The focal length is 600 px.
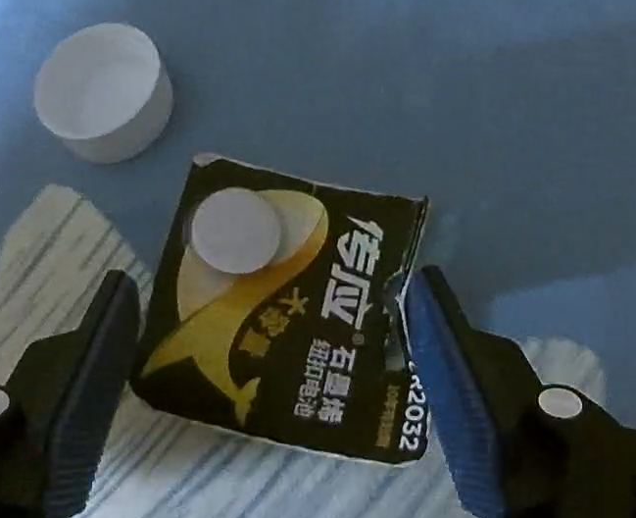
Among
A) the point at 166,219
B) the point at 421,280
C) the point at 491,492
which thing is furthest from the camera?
the point at 166,219

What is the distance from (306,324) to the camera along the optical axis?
0.405 ft

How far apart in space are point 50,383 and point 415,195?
89 mm

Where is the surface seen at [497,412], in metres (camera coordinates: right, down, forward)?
(0.026, 0.023, 0.082)

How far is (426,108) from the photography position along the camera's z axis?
0.146 metres

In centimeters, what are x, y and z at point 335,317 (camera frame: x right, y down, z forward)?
(0.4, 1.2, 12.4)

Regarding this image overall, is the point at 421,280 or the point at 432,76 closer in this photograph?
the point at 421,280

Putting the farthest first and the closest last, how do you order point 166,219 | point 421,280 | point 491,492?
1. point 166,219
2. point 421,280
3. point 491,492

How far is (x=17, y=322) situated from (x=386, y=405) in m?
0.088

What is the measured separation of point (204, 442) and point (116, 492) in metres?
0.023

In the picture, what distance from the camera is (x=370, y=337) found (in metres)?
0.124

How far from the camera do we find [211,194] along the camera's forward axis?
0.420ft

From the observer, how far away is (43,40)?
16.4cm

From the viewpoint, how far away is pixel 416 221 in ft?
0.432

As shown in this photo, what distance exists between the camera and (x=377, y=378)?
12.3cm

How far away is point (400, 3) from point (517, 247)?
7.7cm

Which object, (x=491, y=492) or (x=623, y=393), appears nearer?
(x=491, y=492)

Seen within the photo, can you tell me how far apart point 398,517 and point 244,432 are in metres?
0.036

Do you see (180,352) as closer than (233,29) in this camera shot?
Yes

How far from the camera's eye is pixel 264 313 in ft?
0.405

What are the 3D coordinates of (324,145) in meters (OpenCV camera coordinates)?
(0.002, -0.027, 0.145)

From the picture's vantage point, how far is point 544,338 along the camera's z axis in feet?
0.407
